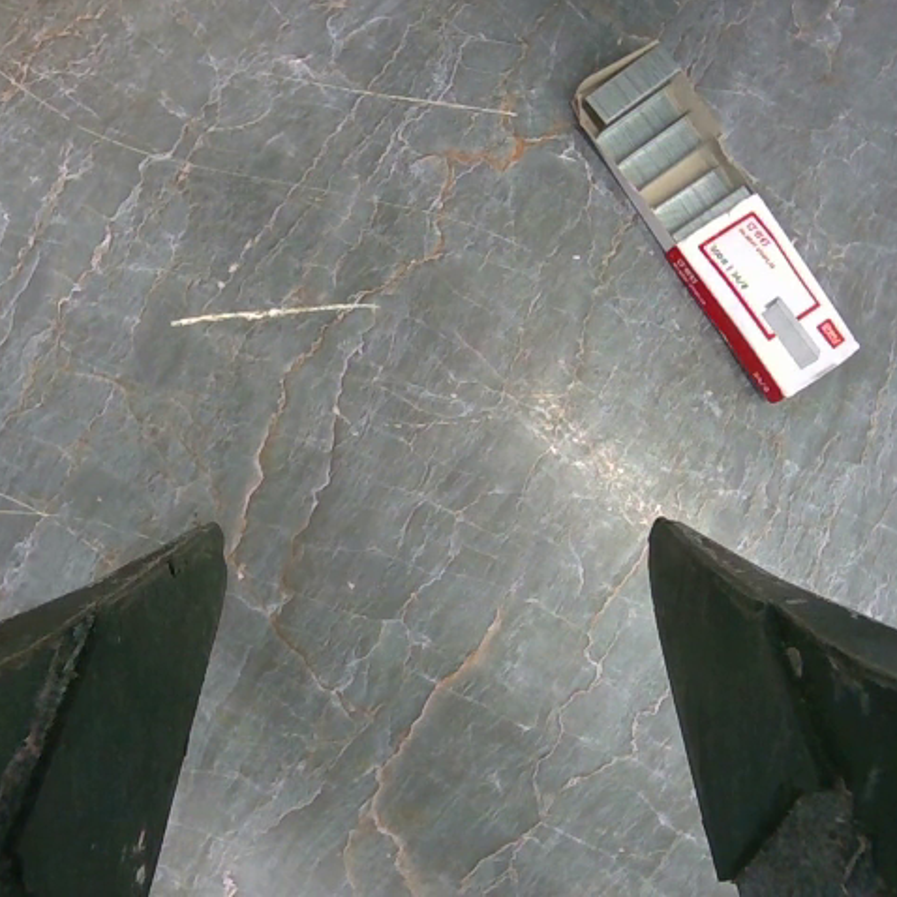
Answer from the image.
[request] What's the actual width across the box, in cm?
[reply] approx. 4.0cm
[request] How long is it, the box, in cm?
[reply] approx. 13.5cm
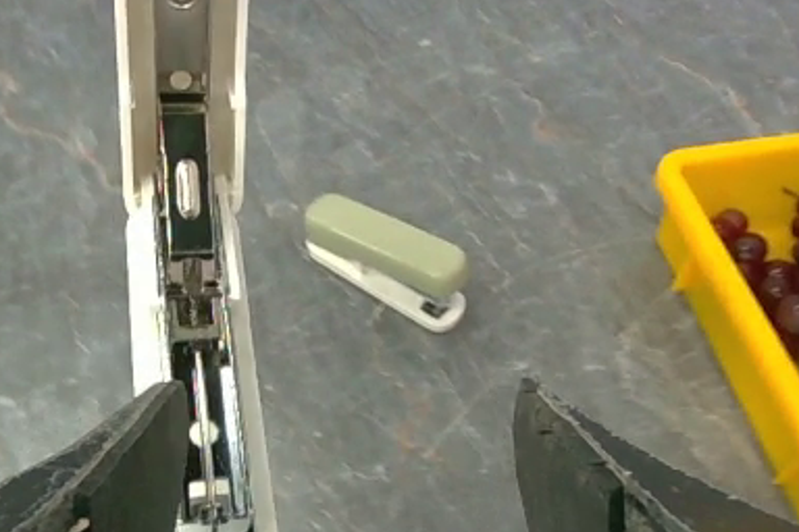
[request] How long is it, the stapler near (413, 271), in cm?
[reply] approx. 10.5cm
